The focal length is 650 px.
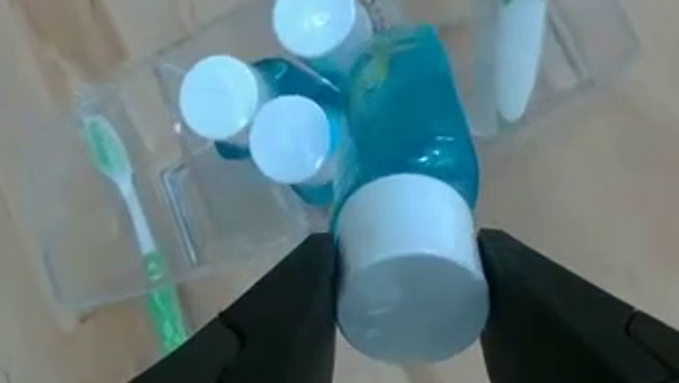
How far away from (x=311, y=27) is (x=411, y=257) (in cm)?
9.2

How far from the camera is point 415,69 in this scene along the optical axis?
0.125 meters

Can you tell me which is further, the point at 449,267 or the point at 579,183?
the point at 579,183

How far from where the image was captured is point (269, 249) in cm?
26.6

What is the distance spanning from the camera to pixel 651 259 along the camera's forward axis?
22.6 cm

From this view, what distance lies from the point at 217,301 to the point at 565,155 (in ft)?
0.490

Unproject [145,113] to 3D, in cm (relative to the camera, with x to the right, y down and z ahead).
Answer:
(-8.4, -3.4, 28.4)

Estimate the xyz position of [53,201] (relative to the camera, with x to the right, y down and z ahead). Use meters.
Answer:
(-0.129, 0.004, 0.296)

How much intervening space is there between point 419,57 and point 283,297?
0.066m

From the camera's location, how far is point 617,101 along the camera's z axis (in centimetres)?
23.1

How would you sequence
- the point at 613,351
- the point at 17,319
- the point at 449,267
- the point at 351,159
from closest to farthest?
the point at 613,351, the point at 449,267, the point at 351,159, the point at 17,319

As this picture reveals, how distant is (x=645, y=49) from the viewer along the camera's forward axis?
0.228 metres

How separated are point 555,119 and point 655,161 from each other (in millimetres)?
37

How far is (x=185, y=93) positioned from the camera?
172 mm

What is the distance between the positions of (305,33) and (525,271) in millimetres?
97

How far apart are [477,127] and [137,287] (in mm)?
158

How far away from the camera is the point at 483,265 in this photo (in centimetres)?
9.9

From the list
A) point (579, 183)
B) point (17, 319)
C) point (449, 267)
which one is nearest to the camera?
point (449, 267)

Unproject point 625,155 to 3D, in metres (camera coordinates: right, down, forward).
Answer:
(0.102, -0.013, 0.229)

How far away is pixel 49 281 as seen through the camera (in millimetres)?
295

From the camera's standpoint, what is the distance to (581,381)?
6.9 centimetres

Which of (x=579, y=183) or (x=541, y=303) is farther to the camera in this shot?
(x=579, y=183)

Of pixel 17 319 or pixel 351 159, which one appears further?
pixel 17 319
